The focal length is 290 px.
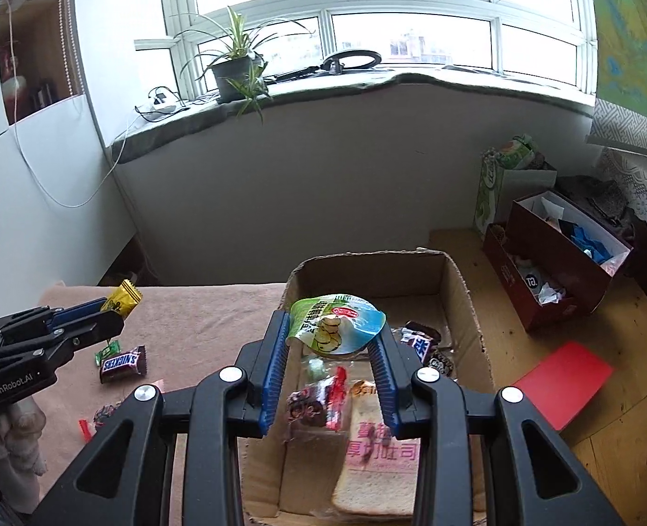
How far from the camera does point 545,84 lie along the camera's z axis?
0.950 metres

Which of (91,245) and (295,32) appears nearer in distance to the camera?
(91,245)

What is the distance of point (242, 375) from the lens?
7.6 centimetres

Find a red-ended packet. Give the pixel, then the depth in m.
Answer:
(317, 403), 0.193 m

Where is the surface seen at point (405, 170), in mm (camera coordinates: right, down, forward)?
(217, -241, 710)

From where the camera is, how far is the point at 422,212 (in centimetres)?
79.2

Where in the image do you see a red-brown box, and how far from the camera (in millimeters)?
(557, 260), 474 millimeters

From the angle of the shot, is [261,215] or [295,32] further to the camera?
[295,32]

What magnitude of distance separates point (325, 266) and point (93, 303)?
0.764 ft

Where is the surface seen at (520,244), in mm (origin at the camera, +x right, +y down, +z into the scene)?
(474, -38, 578)

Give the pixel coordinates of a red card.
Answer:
(573, 382)

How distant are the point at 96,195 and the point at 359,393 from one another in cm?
89.0

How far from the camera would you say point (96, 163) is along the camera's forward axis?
2.095 feet

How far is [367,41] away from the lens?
1.075 meters

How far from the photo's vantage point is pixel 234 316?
347mm

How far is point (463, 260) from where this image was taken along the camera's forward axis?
716mm

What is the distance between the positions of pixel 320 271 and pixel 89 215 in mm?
762

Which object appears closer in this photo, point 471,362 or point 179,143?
point 471,362

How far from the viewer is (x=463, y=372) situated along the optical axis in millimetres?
226

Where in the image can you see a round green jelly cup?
(336,328)

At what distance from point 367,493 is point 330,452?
0.202ft
